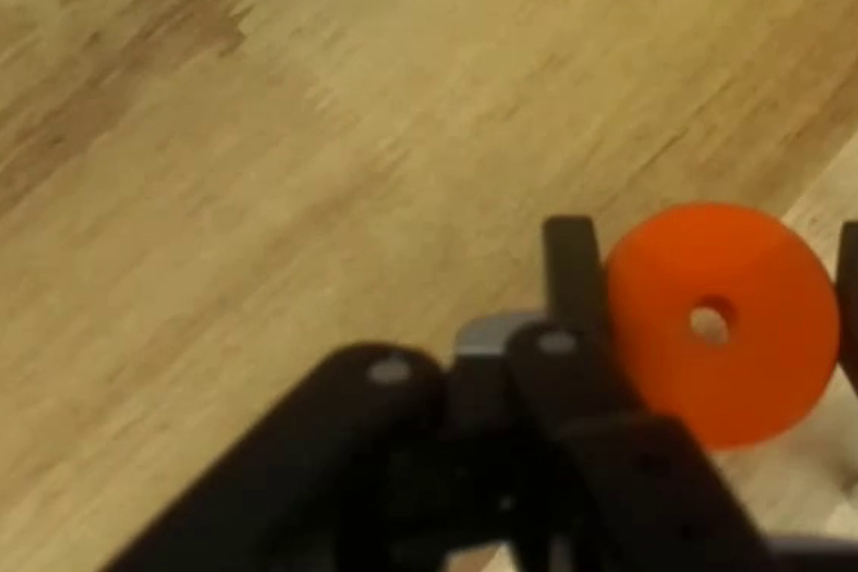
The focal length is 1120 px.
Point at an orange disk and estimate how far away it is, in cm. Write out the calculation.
Position in the image: (738, 388)
Endpoints: (700, 204), (753, 445)
Size in the image = √((753 − 700)² + (445 − 204)²) = 247 px
Physical size ≈ 3.7 cm
Distance from the camera = focal length × physical size / size in the image = 1120 × 3.7 / 247 = 16.8 cm
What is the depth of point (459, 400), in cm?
12.3
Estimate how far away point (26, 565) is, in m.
0.20
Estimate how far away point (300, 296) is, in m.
0.22
